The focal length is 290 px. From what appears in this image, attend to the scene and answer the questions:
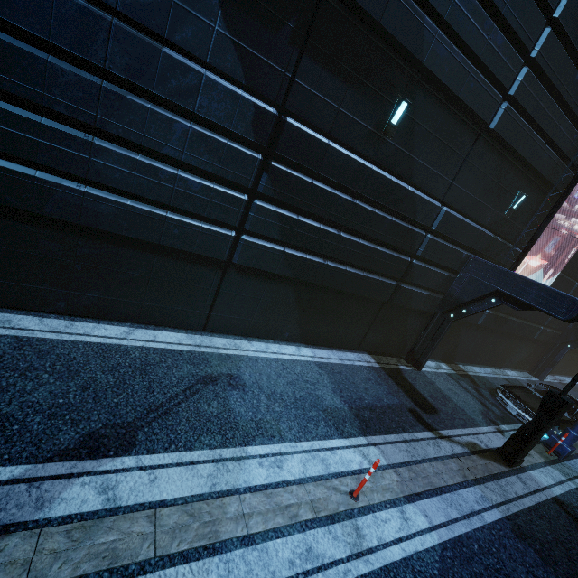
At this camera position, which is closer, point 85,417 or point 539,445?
point 85,417

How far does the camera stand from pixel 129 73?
5.06 metres

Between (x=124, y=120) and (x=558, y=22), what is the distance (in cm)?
1127

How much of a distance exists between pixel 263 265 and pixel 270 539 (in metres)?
5.60

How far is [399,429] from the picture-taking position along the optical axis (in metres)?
7.86

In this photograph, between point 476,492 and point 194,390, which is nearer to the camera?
point 194,390

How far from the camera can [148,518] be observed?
389cm

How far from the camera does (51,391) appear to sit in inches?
195

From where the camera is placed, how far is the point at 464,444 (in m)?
8.42

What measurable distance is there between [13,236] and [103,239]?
1497 mm

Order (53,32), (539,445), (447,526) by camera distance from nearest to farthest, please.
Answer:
1. (53,32)
2. (447,526)
3. (539,445)

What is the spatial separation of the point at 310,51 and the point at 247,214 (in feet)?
12.0

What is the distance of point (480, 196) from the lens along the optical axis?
32.4 feet

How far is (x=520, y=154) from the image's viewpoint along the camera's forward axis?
30.9ft

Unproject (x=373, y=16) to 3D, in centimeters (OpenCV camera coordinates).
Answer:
(177, -569, 604)

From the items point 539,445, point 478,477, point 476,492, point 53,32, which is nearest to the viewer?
point 53,32

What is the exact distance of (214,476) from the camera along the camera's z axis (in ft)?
15.6

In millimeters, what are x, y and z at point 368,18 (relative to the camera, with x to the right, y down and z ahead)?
(1660, -5681, 6070)

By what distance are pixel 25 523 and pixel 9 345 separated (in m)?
3.41

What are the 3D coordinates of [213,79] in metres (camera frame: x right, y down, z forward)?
(-1.44, -4.02, 5.53)

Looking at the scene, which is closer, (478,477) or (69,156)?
(69,156)

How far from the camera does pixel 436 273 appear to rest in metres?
10.6

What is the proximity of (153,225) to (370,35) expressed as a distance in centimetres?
636
